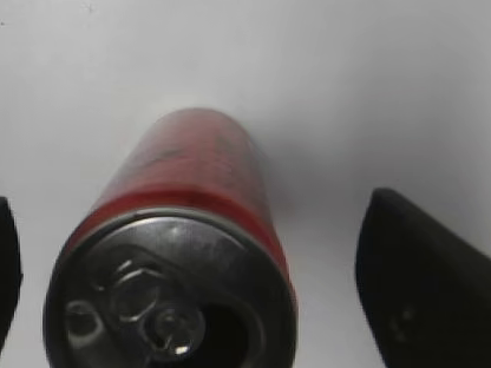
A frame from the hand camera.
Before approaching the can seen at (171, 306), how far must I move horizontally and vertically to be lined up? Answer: Left by 4mm; down by 4mm.
